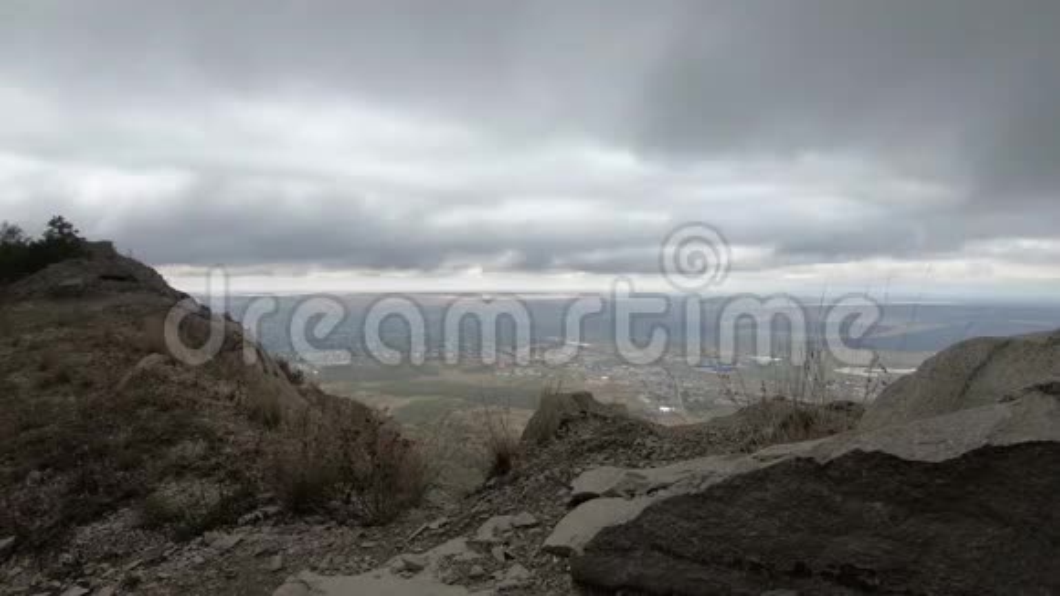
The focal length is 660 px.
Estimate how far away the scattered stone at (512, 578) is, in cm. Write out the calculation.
Opposite edges: (499, 580), (532, 580)
Physical size ~ 16.5 cm
Apparent size = 532 - 499 = 33 px
Distance from the camera = focal length * physical size / apparent size = 660 * 16.5 / 33 = 330.0 cm
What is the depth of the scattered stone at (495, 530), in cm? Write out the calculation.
Opposite edges: (476, 541), (511, 515)
Physical size ~ 25.0 cm
Apparent size = sqrt((511 - 476)**2 + (541 - 515)**2) = 44 px
Distance from the camera = focal length * physical size / apparent size = 660 * 25.0 / 44 = 375.0 cm
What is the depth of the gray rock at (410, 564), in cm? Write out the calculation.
Opposite edges: (391, 562), (429, 562)
Physical size ~ 20.6 cm
Apparent size = 429 - 391 = 38 px
Distance from the camera = focal length * physical size / apparent size = 660 * 20.6 / 38 = 357.8 cm
